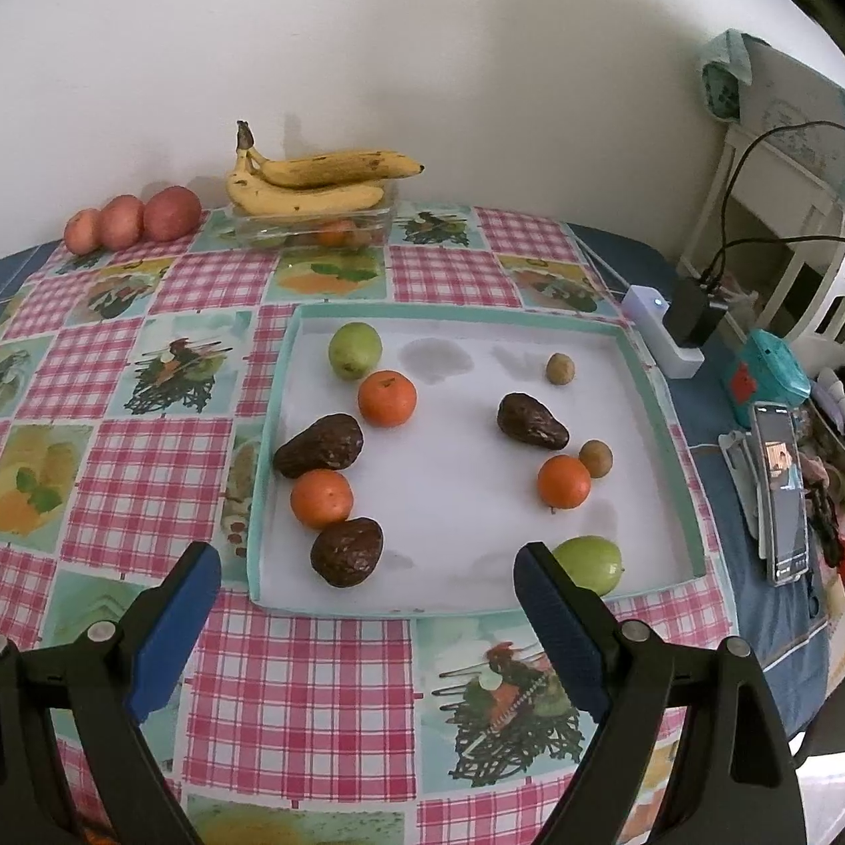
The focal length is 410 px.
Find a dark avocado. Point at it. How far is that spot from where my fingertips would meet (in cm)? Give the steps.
Where the fingertips would meet: at (367, 549), depth ≈ 12.9 cm
Dark avocado: at (331, 442), depth ≈ 24.0 cm
Forward = object depth − fingertip depth = 24.0 − 12.9 = 11.1 cm
Right of the fingertips ≈ -2.1 cm
Down from the fingertips ≈ -3.3 cm
Total distance = √(forward² + right² + down²) = √(11.1² + (-2.1)² + (-3.3)²) = 11.8 cm
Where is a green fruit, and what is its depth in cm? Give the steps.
Pixel: (357, 343)
Edges: (333, 370), (374, 329)
Size in the image = √((374 − 333)² + (370 − 329)²) = 58 px
True size ≈ 4.2 cm
Depth = focal length × true size / size in the image = 410 × 4.2 / 58 = 29.7 cm
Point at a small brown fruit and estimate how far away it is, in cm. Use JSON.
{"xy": [594, 454], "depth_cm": 24.7}
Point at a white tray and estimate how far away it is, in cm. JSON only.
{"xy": [450, 488], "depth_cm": 25.6}
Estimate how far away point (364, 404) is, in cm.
26.5
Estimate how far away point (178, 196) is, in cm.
41.3
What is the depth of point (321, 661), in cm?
19.9
